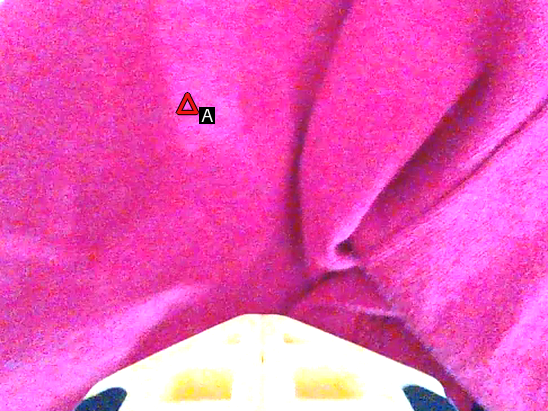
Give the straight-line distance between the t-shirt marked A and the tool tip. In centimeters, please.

5.3 centimeters

